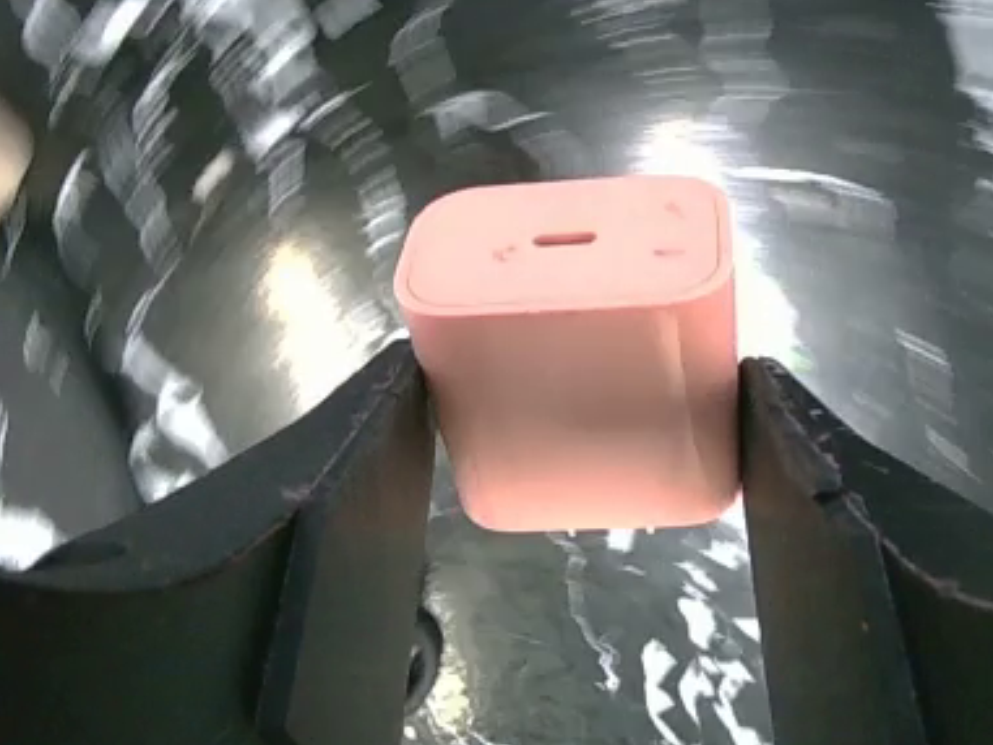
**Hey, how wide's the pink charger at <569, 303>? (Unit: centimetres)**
3.9 cm.

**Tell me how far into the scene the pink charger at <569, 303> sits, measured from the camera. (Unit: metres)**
0.118 m.

